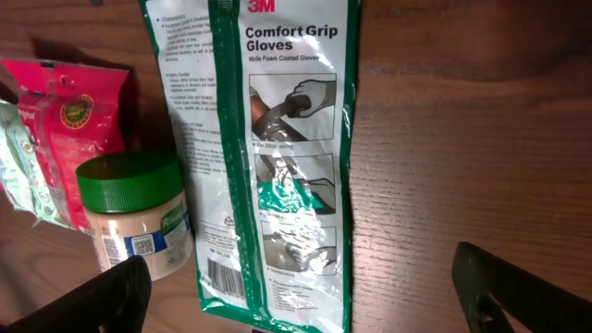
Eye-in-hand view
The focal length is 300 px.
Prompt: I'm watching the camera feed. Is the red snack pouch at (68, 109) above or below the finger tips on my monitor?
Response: In the camera image, the red snack pouch at (68, 109) is above the finger tips.

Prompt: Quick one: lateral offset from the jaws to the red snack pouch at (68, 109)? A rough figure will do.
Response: Should be 17 centimeters left.

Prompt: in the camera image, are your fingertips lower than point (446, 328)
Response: No.

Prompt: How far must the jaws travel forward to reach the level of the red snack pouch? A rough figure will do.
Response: Estimated 15 centimeters.

